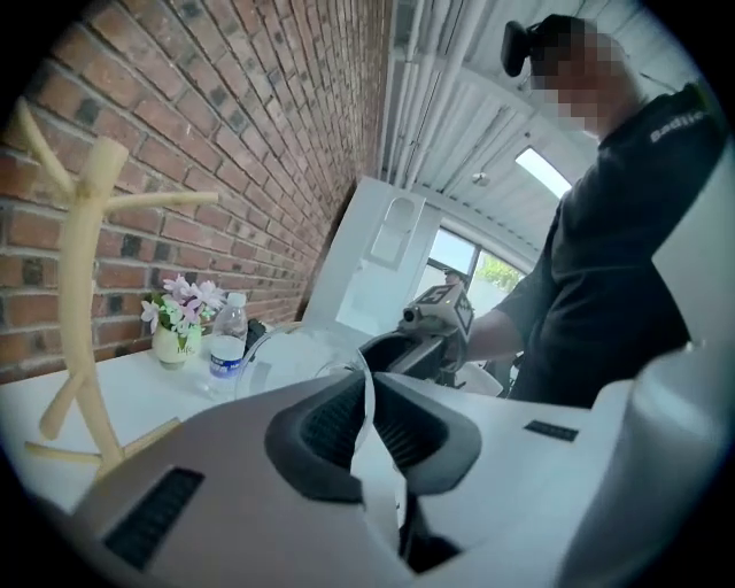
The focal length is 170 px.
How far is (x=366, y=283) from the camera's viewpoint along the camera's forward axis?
257.6 centimetres

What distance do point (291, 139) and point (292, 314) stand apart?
108.0 cm

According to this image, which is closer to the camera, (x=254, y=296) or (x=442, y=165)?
(x=254, y=296)

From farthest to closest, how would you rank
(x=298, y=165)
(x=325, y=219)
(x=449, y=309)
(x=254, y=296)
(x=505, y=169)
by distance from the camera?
(x=505, y=169)
(x=325, y=219)
(x=254, y=296)
(x=298, y=165)
(x=449, y=309)

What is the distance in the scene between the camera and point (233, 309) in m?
0.256

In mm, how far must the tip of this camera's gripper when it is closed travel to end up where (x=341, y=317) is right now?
1303

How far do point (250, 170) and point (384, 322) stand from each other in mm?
2439

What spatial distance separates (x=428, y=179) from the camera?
238.5 centimetres

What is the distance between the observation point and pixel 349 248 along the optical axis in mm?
1290

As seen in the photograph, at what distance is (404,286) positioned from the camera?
2.637 m

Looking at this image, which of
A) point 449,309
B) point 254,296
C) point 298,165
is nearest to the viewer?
point 449,309

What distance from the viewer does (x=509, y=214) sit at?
223.2 cm

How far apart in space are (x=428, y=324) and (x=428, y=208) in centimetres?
298.8

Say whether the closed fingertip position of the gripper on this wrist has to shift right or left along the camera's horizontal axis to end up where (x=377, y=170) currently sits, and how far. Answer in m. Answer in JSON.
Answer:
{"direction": "right", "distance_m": 0.125}

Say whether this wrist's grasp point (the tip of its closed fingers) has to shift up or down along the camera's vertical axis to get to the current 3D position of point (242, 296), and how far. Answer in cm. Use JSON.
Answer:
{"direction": "up", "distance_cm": 4.4}

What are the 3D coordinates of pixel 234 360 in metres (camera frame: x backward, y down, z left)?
(-0.264, 0.127, 0.245)

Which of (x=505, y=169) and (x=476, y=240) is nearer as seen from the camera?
(x=505, y=169)

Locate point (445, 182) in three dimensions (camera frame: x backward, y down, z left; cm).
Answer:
(-229.1, -170.5, -121.1)

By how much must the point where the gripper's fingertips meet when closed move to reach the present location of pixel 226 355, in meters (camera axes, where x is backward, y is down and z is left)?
(-0.140, 0.061, 0.258)

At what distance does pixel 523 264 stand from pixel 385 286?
2961 mm

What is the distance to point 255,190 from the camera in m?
0.448

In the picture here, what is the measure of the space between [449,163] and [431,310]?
2592mm

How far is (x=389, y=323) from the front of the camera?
8.574 ft

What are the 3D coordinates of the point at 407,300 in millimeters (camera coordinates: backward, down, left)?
(-2638, 135, -623)

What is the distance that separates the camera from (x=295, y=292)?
1147mm

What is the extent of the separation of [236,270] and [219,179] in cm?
30.4
